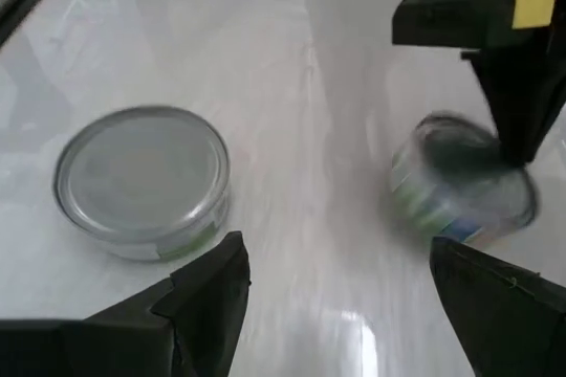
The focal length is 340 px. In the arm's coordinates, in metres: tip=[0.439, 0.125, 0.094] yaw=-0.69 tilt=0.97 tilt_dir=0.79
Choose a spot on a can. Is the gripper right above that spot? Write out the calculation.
Can: pixel (142, 182)
Going straight down, the gripper lands at: (311, 320)
Offset right in the picture ≈ -0.093 m
Offset up in the picture ≈ 0.056 m
Picture right, in the arm's axes = (cos(yaw), sin(yaw)) = (cos(-0.69), sin(-0.69)) = (0.771, -0.637)
Picture up, in the arm's axes = (-sin(yaw), cos(yaw)) = (0.637, 0.771)
Move = offset right · picture right + offset up · picture up = -0.093 · (0.771, -0.637) + 0.056 · (0.637, 0.771) = (-0.036, 0.102) m
Target = tip + move = (0.439, 0.125) + (-0.036, 0.102) = (0.403, 0.227) m
Distance to move = √((-0.036)² + 0.102²) = 0.108 m
Lined up (within 0.02 m)? 0.108 ≥ 0.02, so no
